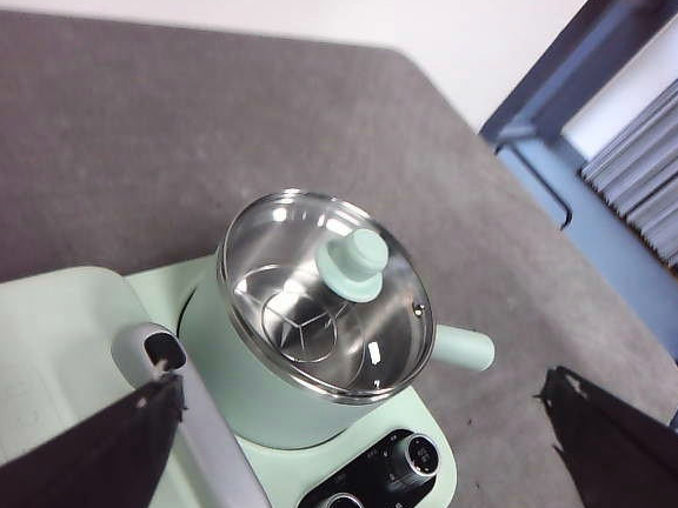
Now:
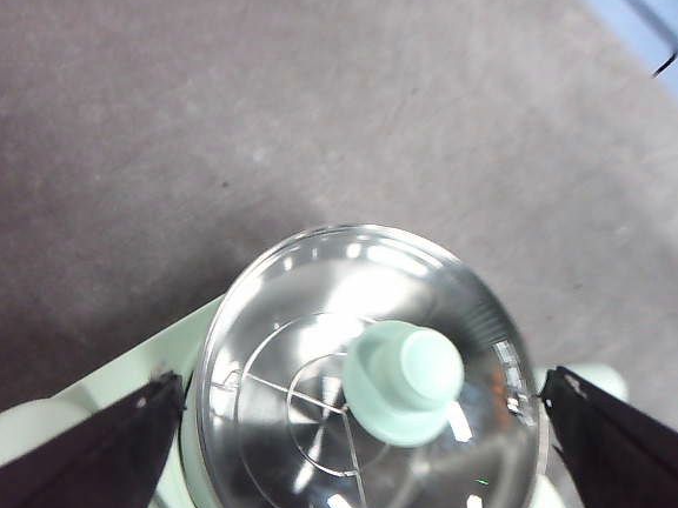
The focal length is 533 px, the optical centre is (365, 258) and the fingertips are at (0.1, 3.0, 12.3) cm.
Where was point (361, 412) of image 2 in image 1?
[330, 278]
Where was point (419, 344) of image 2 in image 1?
[365, 237]
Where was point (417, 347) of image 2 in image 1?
[364, 238]
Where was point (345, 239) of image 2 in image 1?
[317, 208]
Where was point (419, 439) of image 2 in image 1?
[362, 297]
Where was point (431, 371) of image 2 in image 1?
[372, 250]
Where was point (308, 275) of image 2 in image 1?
[289, 233]
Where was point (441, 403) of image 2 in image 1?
[377, 270]
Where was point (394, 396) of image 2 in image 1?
[349, 268]
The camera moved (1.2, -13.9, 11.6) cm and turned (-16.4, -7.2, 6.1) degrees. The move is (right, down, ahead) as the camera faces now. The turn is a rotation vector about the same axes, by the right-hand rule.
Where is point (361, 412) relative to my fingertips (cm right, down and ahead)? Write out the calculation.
In image 1: (330, 278)
Lens distortion: small
Corrected for the turn = (330, 278) rotated by (16.4, 7.2, -6.1) degrees = (391, 123)
Shift in y = 123 − 412 = -289 px
Pixels from centre = 123 − 258 = -135 px
Depth = (focal length × move down − pixels from centre × move ahead) ÷ shift = (533 × (-13.9) − (-135) × 11.6) ÷ (-289) = (-7408.7 − (-1566)) ÷ (-289) = -5842.7 ÷ (-289) = 20.2 cm
Right of the camera = (x − centre x) × depth ÷ focal length = (361 − 365) × 20.2 ÷ 533 = -0.2 cm
Down from the camera = (y − centre y) × depth ÷ focal length = (412 − 258) × 20.2 ÷ 533 = 5.8 cm
From the fingertips = (right, down, depth) − fingertips = (-0.2, 5.8, 20.2) − (0.1, 3.0, 12.3) = (-0.3, 2.8, 7.9) cm
Between the fingers? no
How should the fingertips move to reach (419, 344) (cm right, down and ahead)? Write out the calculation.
In image 1: (365, 237)
Lens distortion: small
Corrected for the turn = (365, 237) rotated by (16.4, 7.2, -6.1) degrees = (424, 74)
Shift in y = 74 − 344 = -270 px
Pixels from centre = 74 − 258 = -184 px
Depth = (focal length × move down − pixels from centre × move ahead) ÷ shift = (533 × (-13.9) − (-184) × 11.6) ÷ (-270) = (-7408.7 − (-2134.4)) ÷ (-270) = -5274.3 ÷ (-270) = 19.5 cm
Right of the camera = (x − centre x) × depth ÷ focal length = (419 − 365) × 19.5 ÷ 533 = 2.0 cm
Down from the camera = (y − centre y) × depth ÷ focal length = (344 − 258) × 19.5 ÷ 533 = 3.1 cm
From the fingertips = (right, down, depth) − fingertips = (2.0, 3.1, 19.5) − (0.1, 3.0, 12.3) = (1.9, 0.1, 7.2) cm
Between the fingers? no
